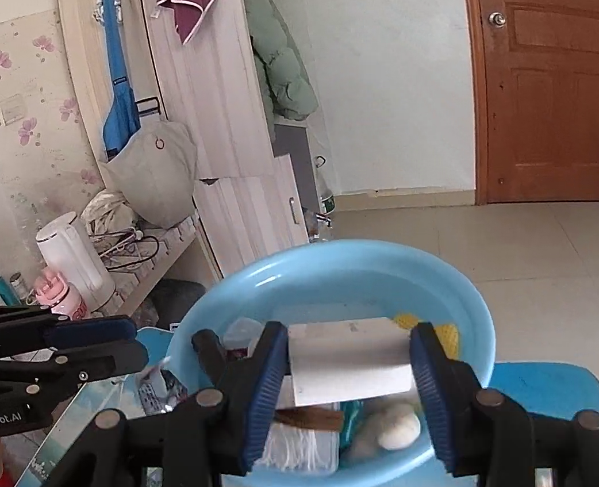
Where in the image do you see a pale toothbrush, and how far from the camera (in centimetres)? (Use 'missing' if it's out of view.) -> missing
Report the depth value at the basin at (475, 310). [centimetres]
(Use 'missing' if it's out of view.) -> 23.6 cm
